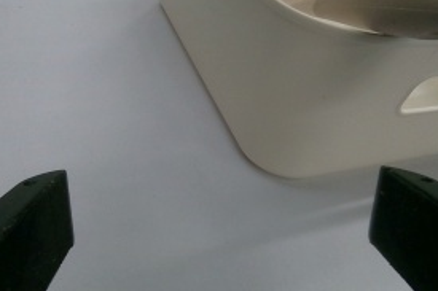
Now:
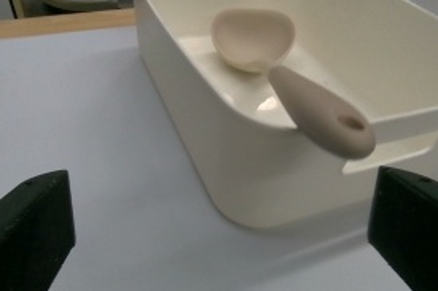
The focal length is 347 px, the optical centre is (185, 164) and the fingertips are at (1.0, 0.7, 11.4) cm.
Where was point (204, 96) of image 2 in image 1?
[249, 8]
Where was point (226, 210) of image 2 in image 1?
[257, 159]
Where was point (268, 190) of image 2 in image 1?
[318, 123]
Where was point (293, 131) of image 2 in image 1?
[369, 35]
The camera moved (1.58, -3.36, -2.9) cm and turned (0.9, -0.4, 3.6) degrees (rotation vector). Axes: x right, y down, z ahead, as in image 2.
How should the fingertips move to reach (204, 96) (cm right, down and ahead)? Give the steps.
Match in image 1: (249, 8)
Lens distortion: small
Without the rotation = (249, 8) rotated by (-0.9, 0.4, -3.6) degrees = (241, 11)
Disparity in y = 11 − 96 = -85 px
Pixels from centre = 11 − 164 = -153 px
Depth = (focal length × move down − pixels from centre × move ahead) ÷ disparity = (347 × (-3.36) − (-153) × (-2.9)) ÷ (-85) = (-1165.92 − 443.7) ÷ (-85) = -1609.62 ÷ (-85) = 18.9 cm
Right of the camera = (x − centre x) × depth ÷ focal length = (204 − 185) × 18.9 ÷ 347 = 1.0 cm
Down from the camera = (y − centre y) × depth ÷ focal length = (96 − 164) × 18.9 ÷ 347 = -3.7 cm
From the fingertips = (right, down, depth) − fingertips = (1.0, -3.7, 18.9) − (1.0, 0.7, 11.4) = (0.0, -4.4, 7.5) cm
Between the fingers? no
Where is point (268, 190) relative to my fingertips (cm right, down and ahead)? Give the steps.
Match in image 1: (318, 123)
Lens distortion: small
Without the rotation = (318, 123) rotated by (-0.9, 0.4, -3.6) degrees = (318, 120)
Disparity in y = 120 − 190 = -70 px
Pixels from centre = 120 − 164 = -44 px
Depth = (focal length × move down − pixels from centre × move ahead) ÷ disparity = (347 × (-3.36) − (-44) × (-2.9)) ÷ (-70) = (-1165.92 − 127.6) ÷ (-70) = -1293.52 ÷ (-70) = 18.5 cm
Right of the camera = (x − centre x) × depth ÷ focal length = (268 − 185) × 18.5 ÷ 347 = 4.4 cm
Down from the camera = (y − centre y) × depth ÷ focal length = (190 − 164) × 18.5 ÷ 347 = 1.4 cm
From the fingertips = (right, down, depth) − fingertips = (4.4, 1.4, 18.5) − (1.0, 0.7, 11.4) = (3.4, 0.7, 7.1) cm
Between the fingers? no
